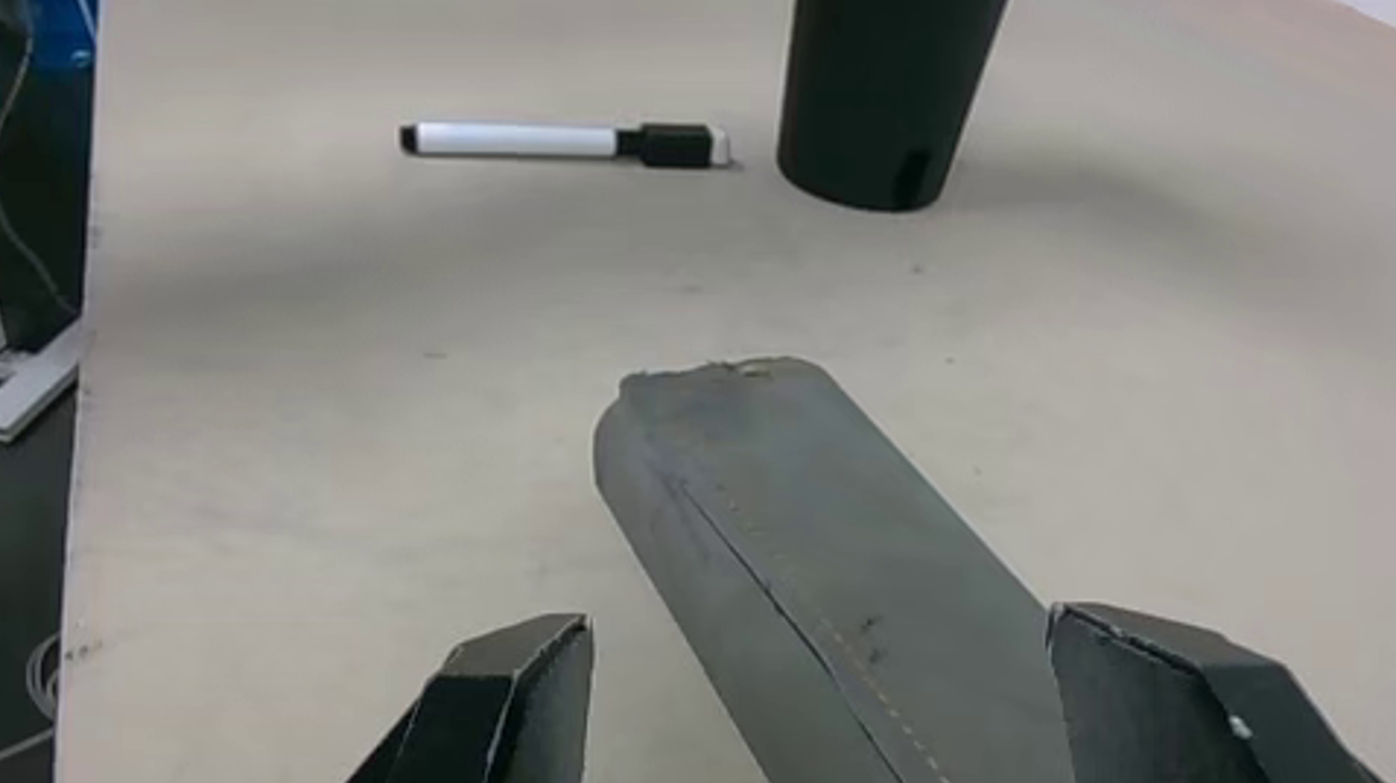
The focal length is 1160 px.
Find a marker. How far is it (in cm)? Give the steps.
Pixel: (661, 147)
Edge pixels: (401, 146), (728, 146)
Size in pixels = 728 - 401 = 327 px
Real size ≈ 10.8 cm
Depth = focal length · real size / size in pixels = 1160 · 10.8 / 327 = 38.3 cm
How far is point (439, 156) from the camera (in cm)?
37.1
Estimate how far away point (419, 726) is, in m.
0.08
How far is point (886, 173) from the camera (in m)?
0.37
